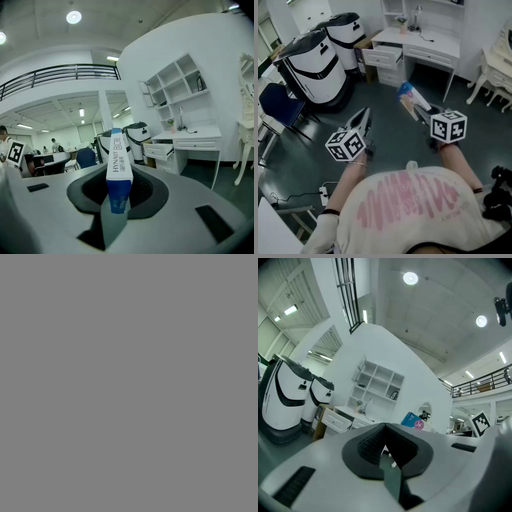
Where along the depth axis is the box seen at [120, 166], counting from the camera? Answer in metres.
0.08 m, roughly.
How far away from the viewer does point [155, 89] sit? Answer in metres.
Around 1.36 m.
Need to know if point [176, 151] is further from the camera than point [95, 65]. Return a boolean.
False
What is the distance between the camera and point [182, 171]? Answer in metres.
The depth is 1.03 m.
